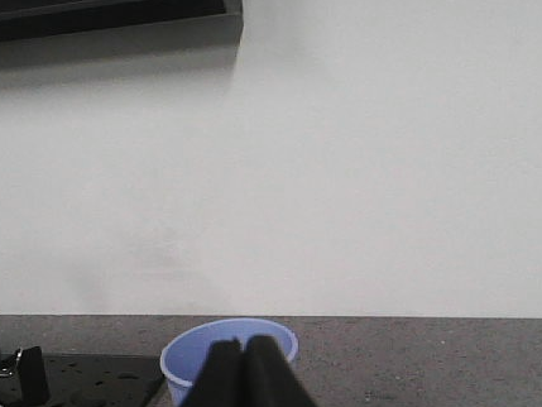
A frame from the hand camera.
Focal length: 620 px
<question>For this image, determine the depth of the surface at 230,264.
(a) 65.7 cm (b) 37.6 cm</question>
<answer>(a) 65.7 cm</answer>
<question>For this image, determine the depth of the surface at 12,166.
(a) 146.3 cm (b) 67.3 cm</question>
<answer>(b) 67.3 cm</answer>
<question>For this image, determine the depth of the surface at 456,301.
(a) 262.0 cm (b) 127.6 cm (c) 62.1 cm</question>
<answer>(c) 62.1 cm</answer>
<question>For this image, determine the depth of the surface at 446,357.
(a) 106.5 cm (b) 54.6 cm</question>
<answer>(b) 54.6 cm</answer>
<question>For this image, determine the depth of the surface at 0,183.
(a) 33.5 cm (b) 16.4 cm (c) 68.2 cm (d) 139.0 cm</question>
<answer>(c) 68.2 cm</answer>
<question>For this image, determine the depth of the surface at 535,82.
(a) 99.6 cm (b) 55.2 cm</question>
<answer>(b) 55.2 cm</answer>
